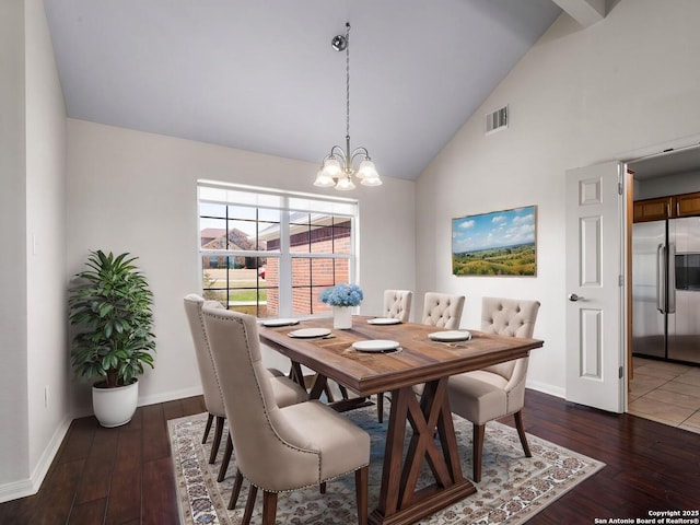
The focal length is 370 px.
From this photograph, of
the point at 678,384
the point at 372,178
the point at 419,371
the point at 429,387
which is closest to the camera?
the point at 419,371

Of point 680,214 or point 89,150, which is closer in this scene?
point 89,150

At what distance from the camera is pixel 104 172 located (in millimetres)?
3252

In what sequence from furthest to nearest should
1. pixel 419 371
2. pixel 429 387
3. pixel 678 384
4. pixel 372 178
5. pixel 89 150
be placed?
1. pixel 678 384
2. pixel 89 150
3. pixel 372 178
4. pixel 429 387
5. pixel 419 371

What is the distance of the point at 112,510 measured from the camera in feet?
6.19

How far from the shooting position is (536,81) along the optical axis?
374 cm

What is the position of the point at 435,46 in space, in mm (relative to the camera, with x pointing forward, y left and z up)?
(3443, -801, 2016)

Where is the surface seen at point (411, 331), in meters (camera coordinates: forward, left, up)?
(2.55, -0.43, -0.48)

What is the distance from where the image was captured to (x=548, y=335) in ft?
12.1

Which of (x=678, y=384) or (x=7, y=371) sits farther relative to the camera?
(x=678, y=384)

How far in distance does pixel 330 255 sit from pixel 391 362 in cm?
303

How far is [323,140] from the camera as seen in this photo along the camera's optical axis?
4.12m

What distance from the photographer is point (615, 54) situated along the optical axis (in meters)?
3.15

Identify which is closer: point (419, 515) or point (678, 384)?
point (419, 515)

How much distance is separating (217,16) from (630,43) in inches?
131

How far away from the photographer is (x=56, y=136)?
2.73 metres

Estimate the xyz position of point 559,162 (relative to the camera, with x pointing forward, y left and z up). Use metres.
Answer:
(3.57, -2.02, 0.97)

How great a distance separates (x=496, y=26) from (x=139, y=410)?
4769mm

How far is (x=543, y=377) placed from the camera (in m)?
3.73

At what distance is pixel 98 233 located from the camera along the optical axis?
10.5 ft

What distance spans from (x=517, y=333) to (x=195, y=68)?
325cm

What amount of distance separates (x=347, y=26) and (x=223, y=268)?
8.40 feet

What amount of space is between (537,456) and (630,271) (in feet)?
6.67
